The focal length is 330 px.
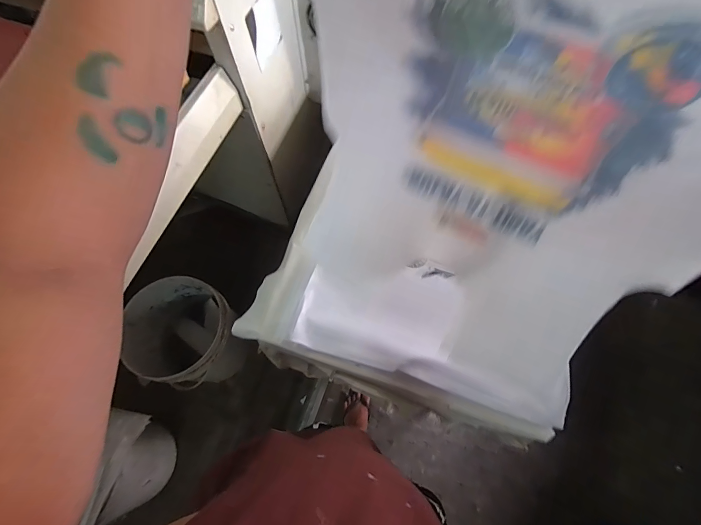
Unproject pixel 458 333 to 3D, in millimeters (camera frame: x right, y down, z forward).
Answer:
(192, 127, 588)

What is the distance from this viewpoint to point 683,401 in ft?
5.264

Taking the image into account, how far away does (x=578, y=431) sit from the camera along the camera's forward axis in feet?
4.126

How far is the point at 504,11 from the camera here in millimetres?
302

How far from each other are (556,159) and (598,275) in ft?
0.633

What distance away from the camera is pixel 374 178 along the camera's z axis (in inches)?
21.67

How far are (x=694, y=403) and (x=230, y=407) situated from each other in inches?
83.35

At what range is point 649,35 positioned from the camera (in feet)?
0.875

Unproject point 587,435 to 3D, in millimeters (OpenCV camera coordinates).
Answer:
(896, 652, 1238)

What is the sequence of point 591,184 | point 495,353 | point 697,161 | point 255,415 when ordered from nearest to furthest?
point 697,161, point 591,184, point 495,353, point 255,415

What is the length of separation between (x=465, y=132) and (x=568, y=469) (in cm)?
138.8

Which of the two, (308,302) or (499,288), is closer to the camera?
(499,288)

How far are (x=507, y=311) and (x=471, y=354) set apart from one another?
0.334ft

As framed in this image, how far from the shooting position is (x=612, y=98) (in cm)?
32.0

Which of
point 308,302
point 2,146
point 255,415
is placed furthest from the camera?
point 255,415

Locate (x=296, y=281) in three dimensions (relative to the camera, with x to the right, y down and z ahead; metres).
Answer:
(-0.113, 0.040, 0.698)

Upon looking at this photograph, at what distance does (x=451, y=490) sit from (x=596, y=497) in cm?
48.8

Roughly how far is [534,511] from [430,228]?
1.278 m

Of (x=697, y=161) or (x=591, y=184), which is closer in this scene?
(x=697, y=161)

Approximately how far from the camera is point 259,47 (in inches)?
30.44

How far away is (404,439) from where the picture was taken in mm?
1315

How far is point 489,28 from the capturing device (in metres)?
0.321

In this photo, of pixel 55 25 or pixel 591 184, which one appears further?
pixel 591 184
